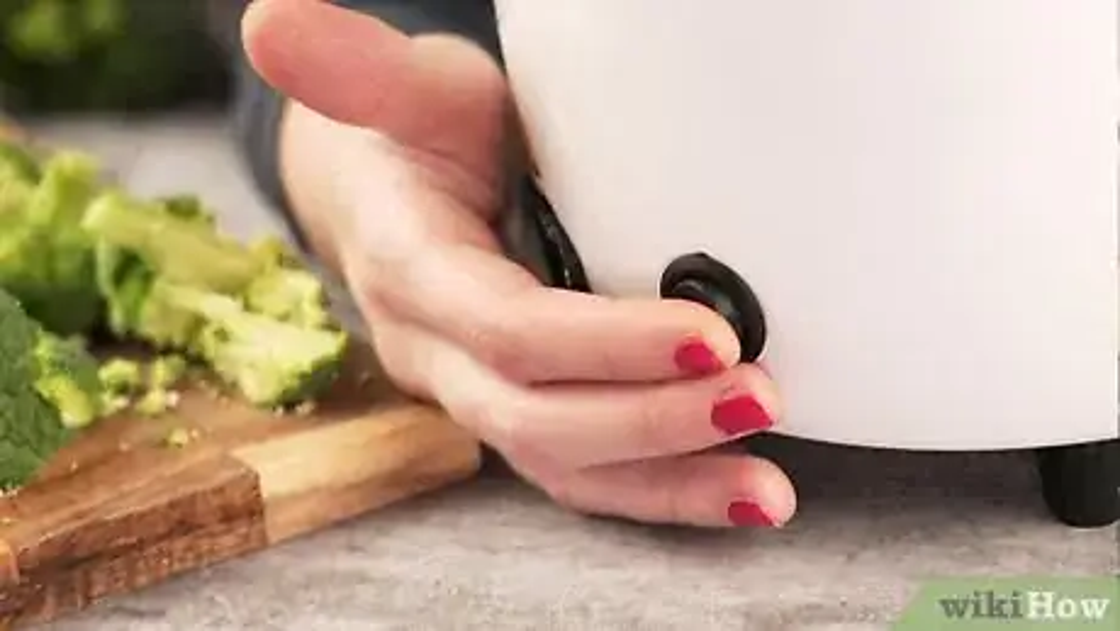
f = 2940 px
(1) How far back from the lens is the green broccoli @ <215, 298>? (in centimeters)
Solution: 64.2 centimetres
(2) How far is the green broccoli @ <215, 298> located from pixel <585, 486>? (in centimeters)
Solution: 10.9 centimetres
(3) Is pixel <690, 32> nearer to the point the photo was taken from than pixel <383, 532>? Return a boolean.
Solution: true
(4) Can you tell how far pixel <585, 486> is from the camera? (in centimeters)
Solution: 58.0 centimetres
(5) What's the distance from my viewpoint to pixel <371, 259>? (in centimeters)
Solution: 61.3 centimetres
